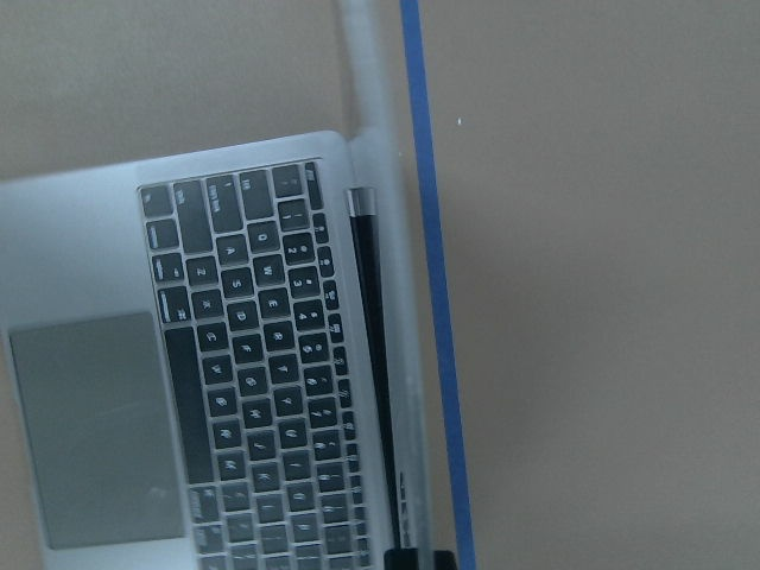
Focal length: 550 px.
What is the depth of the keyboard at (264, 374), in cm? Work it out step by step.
Real span ~ 9.9 cm
Endpoints: (173, 389), (346, 361)
Span in pixels = sqrt((346 - 173)**2 + (389 - 361)**2) = 175 px
Distance = focal length * real span / span in pixels = 550 * 9.9 / 175 = 31.1 cm
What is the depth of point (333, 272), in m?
0.309
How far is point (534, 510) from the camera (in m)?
0.338
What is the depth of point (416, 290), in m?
0.329
